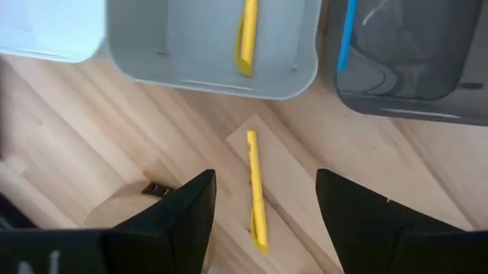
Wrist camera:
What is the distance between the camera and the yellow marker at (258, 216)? 26.2cm
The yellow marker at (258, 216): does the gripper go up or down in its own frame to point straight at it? down
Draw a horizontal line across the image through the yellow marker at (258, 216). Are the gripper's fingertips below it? no
